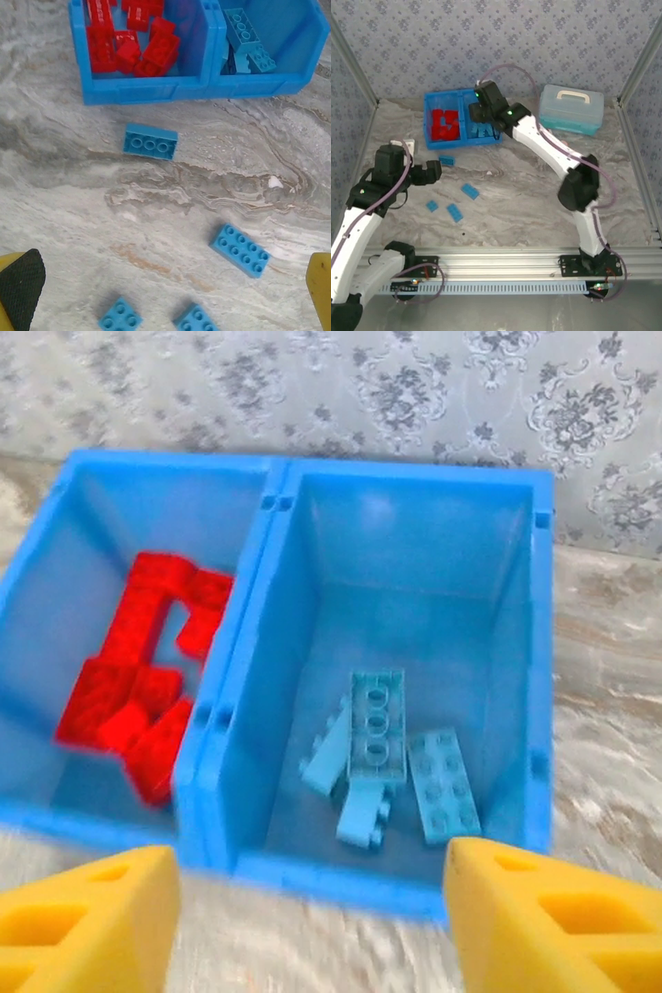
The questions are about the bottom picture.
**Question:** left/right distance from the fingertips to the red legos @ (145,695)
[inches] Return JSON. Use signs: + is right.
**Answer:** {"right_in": -4.4}

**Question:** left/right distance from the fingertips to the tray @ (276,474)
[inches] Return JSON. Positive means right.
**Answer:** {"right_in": -0.7}

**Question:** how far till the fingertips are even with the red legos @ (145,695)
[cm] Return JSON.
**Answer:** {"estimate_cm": 25.8}

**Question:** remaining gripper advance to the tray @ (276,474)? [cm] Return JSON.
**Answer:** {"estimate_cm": 27.1}

